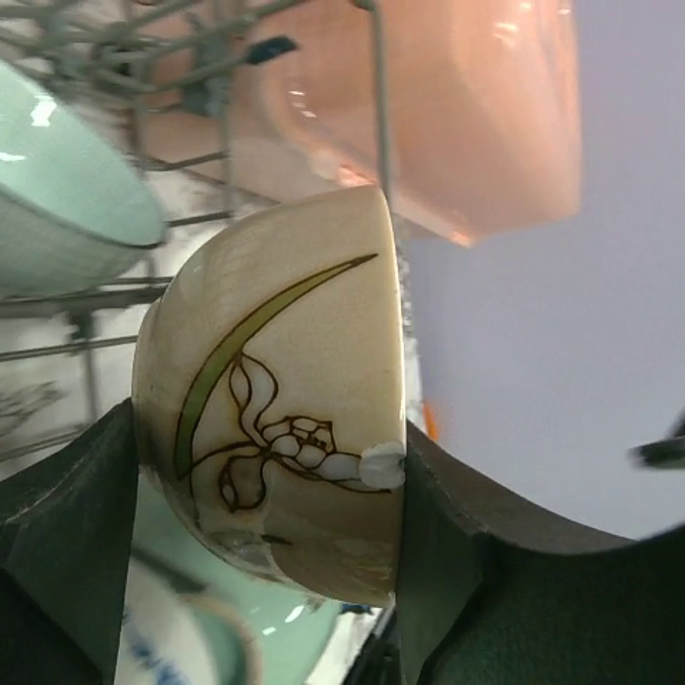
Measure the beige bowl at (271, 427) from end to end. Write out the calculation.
Actual size ≈ 8.4 cm
Opposite edges: (263, 211), (273, 578)
Apparent size = √((273 − 263)² + (578 − 211)²) = 367 px
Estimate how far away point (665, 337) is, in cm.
67.0
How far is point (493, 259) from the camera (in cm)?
73.2
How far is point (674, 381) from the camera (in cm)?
67.8
